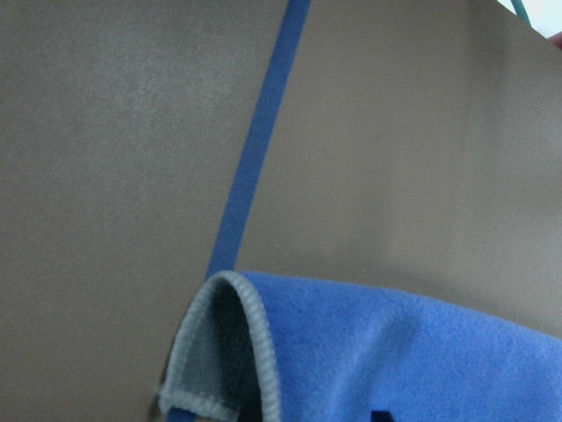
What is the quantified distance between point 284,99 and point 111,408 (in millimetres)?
135

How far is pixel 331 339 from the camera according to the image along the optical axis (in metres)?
0.141

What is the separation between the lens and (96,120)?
143mm

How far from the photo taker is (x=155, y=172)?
0.150 m

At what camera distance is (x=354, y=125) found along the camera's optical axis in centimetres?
19.4

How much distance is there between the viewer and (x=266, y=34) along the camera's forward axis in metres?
0.178

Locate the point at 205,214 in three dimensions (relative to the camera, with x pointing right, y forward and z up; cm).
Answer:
(-3.0, 15.6, -0.2)

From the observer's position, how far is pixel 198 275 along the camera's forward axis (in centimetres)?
15.2

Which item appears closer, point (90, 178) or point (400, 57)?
point (90, 178)

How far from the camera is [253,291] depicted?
13.6 cm

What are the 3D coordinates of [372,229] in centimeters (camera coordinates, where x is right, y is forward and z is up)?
(4.3, 19.1, -0.9)

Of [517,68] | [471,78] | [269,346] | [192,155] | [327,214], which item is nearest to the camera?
[269,346]

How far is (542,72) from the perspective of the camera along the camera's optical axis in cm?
26.9

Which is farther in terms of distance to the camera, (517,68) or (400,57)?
(517,68)

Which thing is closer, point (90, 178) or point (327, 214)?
point (90, 178)

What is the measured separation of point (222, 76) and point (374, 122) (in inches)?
3.07

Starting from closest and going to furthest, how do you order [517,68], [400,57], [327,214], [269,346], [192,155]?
[269,346], [192,155], [327,214], [400,57], [517,68]

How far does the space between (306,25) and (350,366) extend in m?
0.148

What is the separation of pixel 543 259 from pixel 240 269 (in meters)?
0.196

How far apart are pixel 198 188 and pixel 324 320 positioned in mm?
68

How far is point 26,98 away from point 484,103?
230mm

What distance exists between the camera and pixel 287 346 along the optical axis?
13.5 centimetres

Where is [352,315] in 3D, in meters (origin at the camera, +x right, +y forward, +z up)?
(0.026, 0.149, -0.039)
